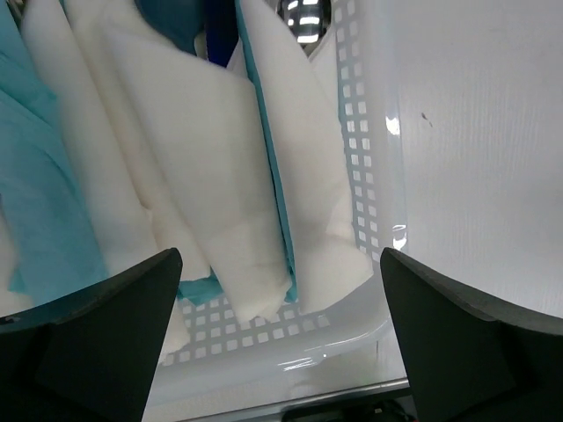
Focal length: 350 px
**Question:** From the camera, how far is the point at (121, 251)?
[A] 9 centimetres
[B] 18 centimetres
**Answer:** B

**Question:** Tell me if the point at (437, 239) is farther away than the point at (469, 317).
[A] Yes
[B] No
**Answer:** A

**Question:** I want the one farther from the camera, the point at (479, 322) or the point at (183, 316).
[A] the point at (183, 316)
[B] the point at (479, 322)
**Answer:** A

